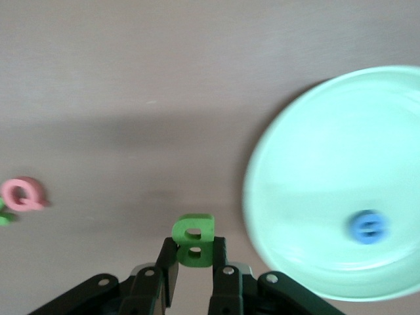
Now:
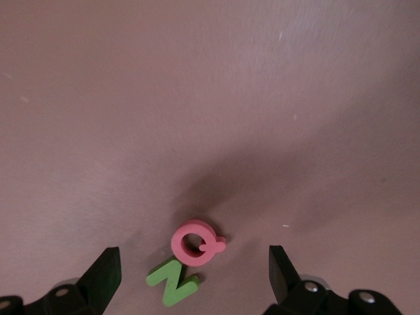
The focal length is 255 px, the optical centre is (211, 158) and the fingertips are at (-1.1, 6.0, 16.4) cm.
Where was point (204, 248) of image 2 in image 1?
[25, 201]
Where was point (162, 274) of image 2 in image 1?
out of view
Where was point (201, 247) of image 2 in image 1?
[23, 200]
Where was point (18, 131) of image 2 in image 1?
out of view
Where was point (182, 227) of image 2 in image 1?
[15, 179]
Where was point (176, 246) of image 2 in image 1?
[4, 189]
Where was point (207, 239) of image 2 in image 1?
[31, 196]
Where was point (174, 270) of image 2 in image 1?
out of view
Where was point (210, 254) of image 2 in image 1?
[27, 207]
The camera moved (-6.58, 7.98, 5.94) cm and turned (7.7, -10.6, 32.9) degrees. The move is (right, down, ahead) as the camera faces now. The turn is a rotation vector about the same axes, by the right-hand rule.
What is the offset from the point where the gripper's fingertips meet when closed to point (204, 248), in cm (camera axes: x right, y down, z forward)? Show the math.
Match in image 1: (25, 201)
Lens distortion: small
With the camera's turn undone = (25, 201) rotated by (-7.7, 10.6, -32.9) degrees = (137, 309)
Parallax in x = 137 - 204 = -67 px
Pixels from centre = 137 - 211 = -74 px
Depth = (focal length × move right - pixels from centre × move ahead) / parallax = (255 × (-6.58) - (-74) × 5.94) / (-67) = (-1677.9 - (-439.56)) / (-67) = -1238.34 / (-67) = 18.5 cm
Right of the camera = (x - centre x) × depth / focal length = (204 - 211) × 18.5 / 255 = -0.5 cm
Down from the camera = (y - centre y) × depth / focal length = (248 - 158) × 18.5 / 255 = 6.5 cm
From the fingertips = (right, down, depth) - fingertips = (-0.5, 6.5, 18.5) - (-1.1, 6.0, 16.4) = (0.6, 0.5, 2.1) cm
Would closing now pinch that exact spot? no
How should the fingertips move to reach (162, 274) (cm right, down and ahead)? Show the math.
Match in image 1: out of view, so can't triangulate
Estimated depth ≈ 18.8 cm
Right of the camera = (x - centre x) × depth / focal length = (162 - 211) × 18.8 / 255 = -3.6 cm
Down from the camera = (y - centre y) × depth / focal length = (274 - 158) × 18.8 / 255 = 8.6 cm
From the fingertips = (right, down, depth) - fingertips = (-3.6, 8.6, 18.8) - (-1.1, 6.0, 16.4) = (-2.5, 2.6, 2.4) cm
Would closing now pinch that exact spot? no
